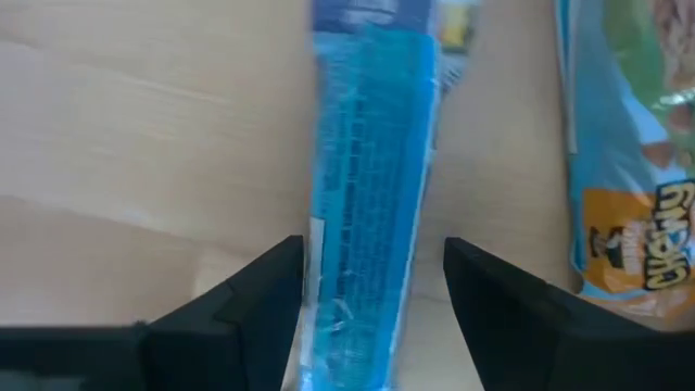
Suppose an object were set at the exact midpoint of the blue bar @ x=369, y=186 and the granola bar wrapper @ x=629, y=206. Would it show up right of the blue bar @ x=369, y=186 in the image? yes
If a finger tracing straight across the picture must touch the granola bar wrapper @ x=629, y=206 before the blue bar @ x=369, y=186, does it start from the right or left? right
